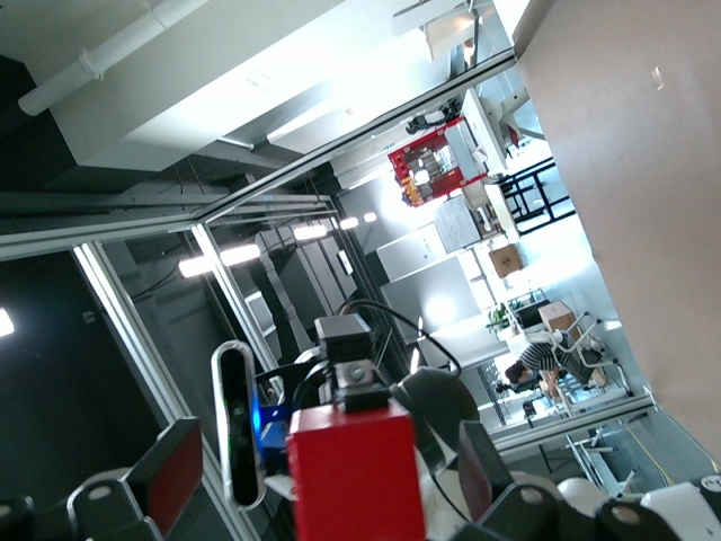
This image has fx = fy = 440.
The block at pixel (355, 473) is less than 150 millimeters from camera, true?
no
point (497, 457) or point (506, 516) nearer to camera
Point (506, 516), it seems.
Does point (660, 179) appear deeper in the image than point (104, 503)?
yes
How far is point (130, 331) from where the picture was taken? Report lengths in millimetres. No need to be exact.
That's 1054 millimeters.
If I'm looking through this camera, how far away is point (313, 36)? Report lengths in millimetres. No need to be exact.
Approximately 2779 millimeters.
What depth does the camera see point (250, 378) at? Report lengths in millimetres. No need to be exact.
Point (250, 378) sits about 314 millimeters away.
